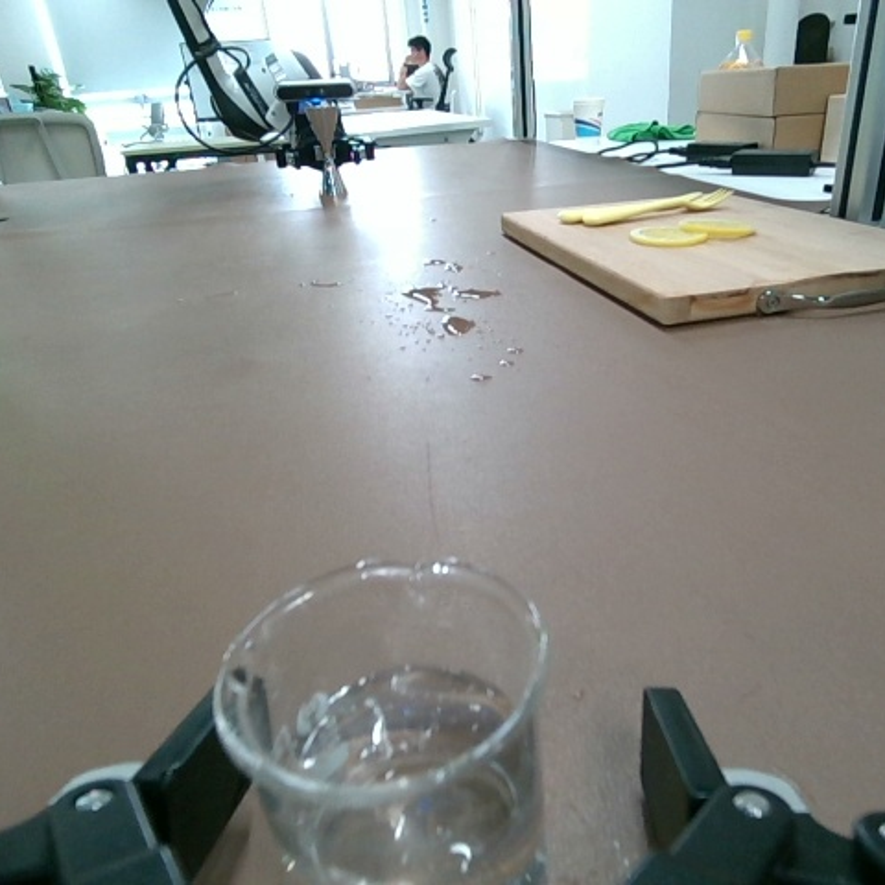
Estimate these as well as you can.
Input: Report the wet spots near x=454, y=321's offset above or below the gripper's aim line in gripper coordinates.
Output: Shift 10.4 cm up.
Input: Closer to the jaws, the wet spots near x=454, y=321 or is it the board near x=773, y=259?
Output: That would be the wet spots.
